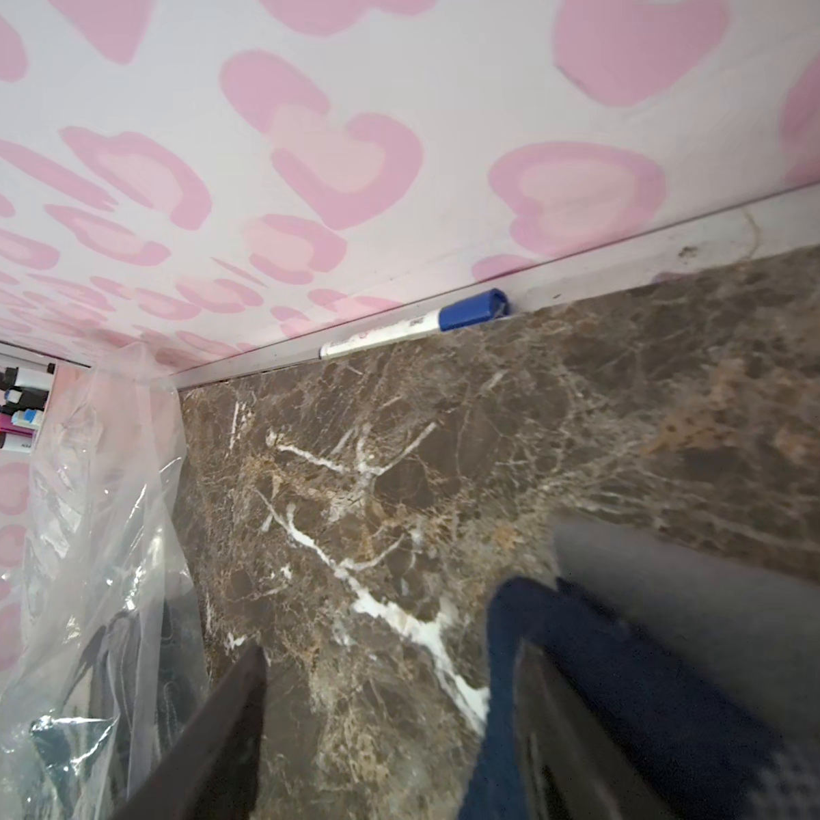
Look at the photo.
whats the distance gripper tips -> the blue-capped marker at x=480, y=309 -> Roughly 150mm.
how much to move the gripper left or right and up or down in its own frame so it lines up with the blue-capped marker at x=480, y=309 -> Right by 40mm, then up by 35mm.
